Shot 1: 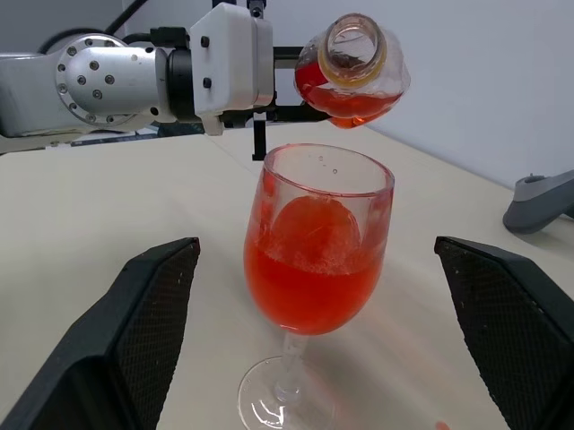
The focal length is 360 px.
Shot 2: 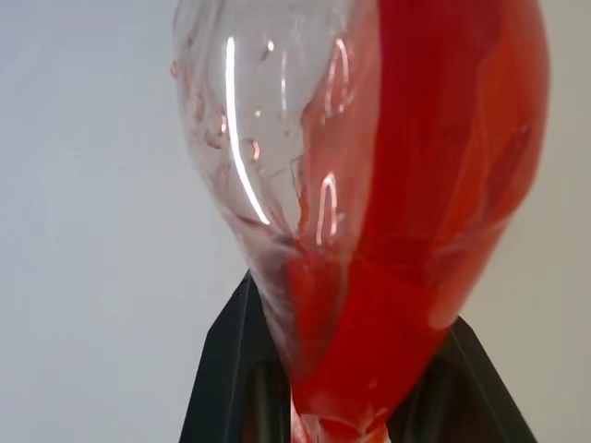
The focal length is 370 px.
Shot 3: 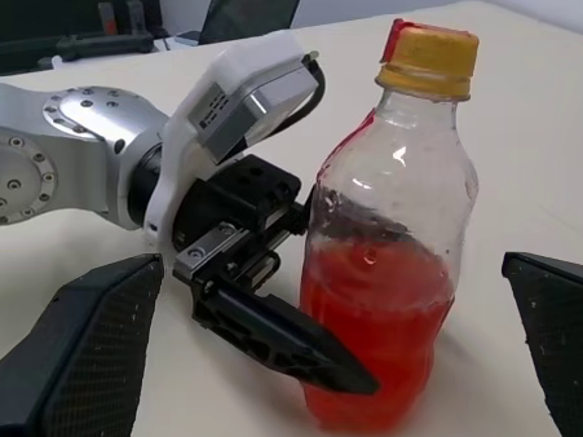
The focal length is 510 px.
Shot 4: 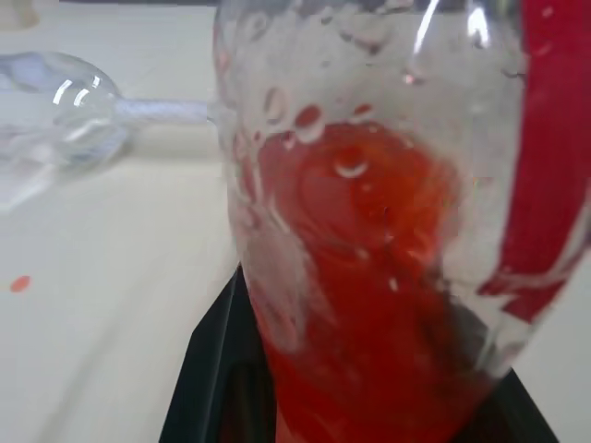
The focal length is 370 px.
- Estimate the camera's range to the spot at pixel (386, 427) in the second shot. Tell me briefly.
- Around 0.068 meters.
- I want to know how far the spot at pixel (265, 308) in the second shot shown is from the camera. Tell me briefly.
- Maybe 0.067 meters.
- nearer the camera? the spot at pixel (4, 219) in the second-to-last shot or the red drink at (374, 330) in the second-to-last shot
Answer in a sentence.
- Pretty sure it's the red drink at (374, 330) in the second-to-last shot.
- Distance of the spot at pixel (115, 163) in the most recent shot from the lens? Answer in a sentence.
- That's 0.220 meters.
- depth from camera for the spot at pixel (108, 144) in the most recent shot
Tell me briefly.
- Depth: 0.208 meters.
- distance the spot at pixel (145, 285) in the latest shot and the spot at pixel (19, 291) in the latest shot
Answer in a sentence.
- It's about 0.055 meters.
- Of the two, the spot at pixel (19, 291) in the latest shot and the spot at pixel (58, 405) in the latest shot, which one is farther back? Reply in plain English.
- The spot at pixel (19, 291) in the latest shot, by depth.
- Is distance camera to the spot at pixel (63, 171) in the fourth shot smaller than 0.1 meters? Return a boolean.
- False
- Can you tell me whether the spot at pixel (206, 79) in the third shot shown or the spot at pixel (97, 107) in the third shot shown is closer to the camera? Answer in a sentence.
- The closer one is the spot at pixel (206, 79) in the third shot shown.
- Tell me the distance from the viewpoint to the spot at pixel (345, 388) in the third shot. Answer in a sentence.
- The spot at pixel (345, 388) in the third shot sits about 0.186 meters away.
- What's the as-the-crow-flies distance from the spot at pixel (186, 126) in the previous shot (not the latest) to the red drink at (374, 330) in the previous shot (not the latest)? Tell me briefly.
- 0.103 meters or so.
